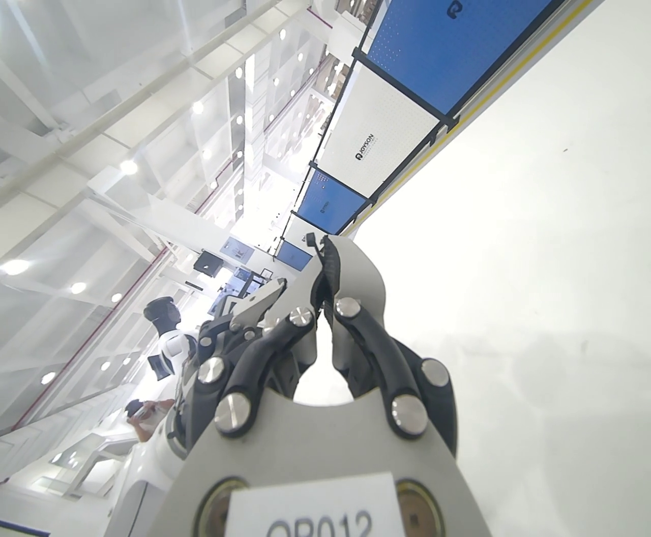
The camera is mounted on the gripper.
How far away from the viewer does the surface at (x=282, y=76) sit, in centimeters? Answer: ~511.6 cm
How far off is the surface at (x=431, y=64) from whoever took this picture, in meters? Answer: ~1.342 m
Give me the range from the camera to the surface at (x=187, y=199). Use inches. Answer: ~176.8 in
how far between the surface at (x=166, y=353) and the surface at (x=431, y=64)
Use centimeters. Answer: ~216.5 cm
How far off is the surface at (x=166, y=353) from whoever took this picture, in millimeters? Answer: ~1149 mm
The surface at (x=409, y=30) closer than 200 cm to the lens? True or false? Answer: true
